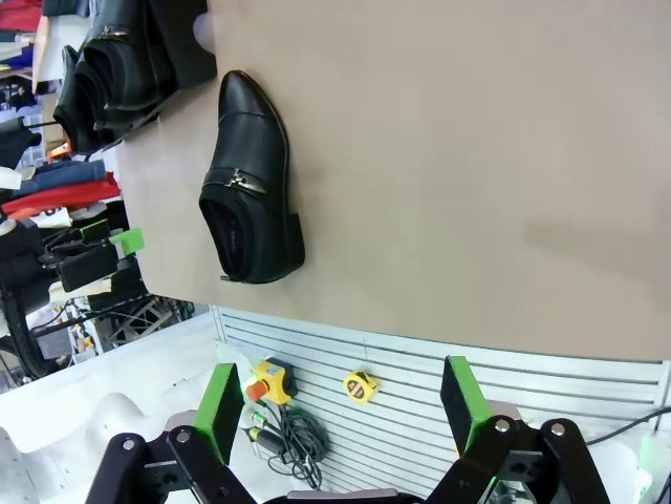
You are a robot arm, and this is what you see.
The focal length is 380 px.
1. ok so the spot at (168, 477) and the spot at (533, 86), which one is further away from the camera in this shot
The spot at (533, 86).
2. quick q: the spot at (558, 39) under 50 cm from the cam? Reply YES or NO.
YES.
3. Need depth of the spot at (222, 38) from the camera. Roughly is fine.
~48 cm.
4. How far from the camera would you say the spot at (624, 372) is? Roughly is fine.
~37 cm.
